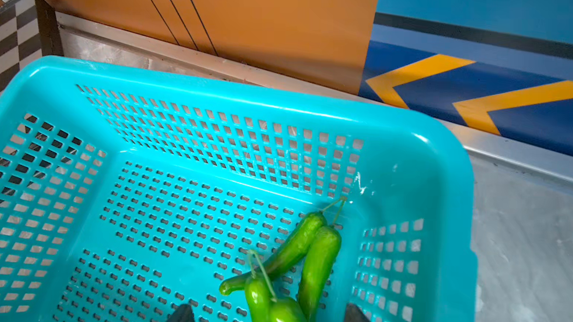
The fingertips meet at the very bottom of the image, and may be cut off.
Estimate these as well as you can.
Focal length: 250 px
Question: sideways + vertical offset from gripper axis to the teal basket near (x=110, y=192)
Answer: You'd move 181 mm to the left and 55 mm down.

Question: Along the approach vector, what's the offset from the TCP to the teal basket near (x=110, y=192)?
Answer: About 182 mm.

